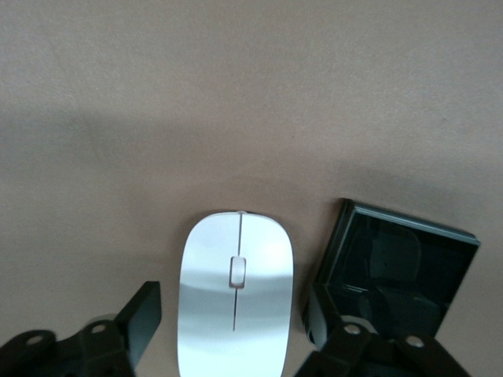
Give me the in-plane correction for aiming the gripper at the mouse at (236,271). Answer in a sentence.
In the plane at right angles to the fingers, the tool must move to align with the mouse at (236,271) by 0.002 m to the right and 0.026 m up.

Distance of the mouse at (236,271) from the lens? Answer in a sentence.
Seen from the camera, the mouse at (236,271) lies at a depth of 0.145 m.

